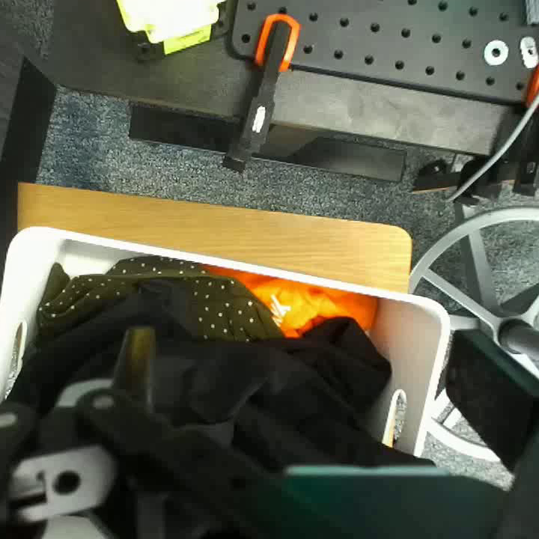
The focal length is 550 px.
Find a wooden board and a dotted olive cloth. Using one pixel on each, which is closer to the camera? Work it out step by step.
Wooden board: pixel (352, 251), depth ≈ 61.9 cm
Dotted olive cloth: pixel (229, 313), depth ≈ 55.9 cm
Depths: 55.9 < 61.9
Answer: dotted olive cloth
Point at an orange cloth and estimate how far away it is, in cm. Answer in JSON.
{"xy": [302, 304], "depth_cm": 57.3}
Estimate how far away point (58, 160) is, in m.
1.298
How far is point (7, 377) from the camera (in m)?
0.510
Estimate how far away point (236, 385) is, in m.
0.478
